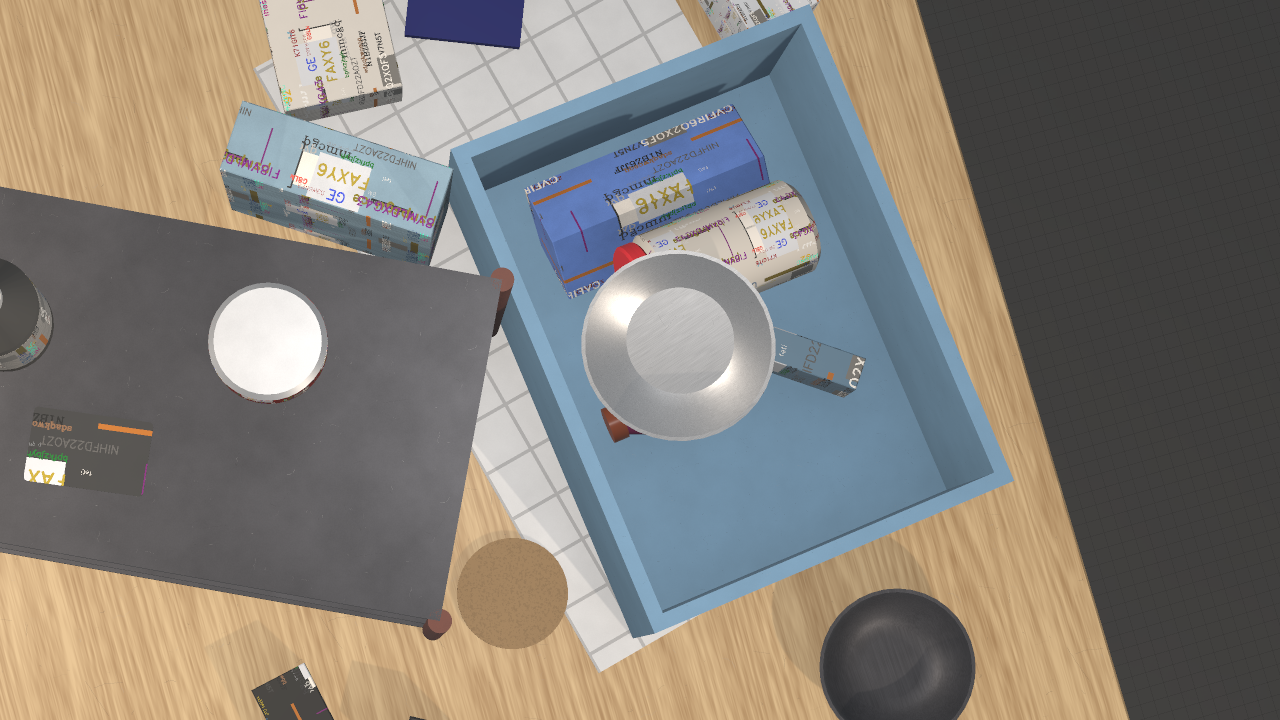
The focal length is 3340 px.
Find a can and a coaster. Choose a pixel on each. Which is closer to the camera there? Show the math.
Can: pixel (268, 343), depth ≈ 238.9 cm
Coaster: pixel (512, 593), depth ≈ 273.7 cm
Comparison: 238.9 < 273.7
Closer: can
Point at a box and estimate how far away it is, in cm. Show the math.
Pixel: (641, 193)
Edge pixels: (542, 245), (763, 155)
Apparent size = √((763 - 542)² + (245 - 155)²) = 239 px
Physical size ≈ 19.2 cm
Depth = focal length · physical size / apparent size = 3340 · 19.2 / 239 = 268.3 cm
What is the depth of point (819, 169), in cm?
275.0
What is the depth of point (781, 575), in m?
2.538
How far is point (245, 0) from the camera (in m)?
2.774
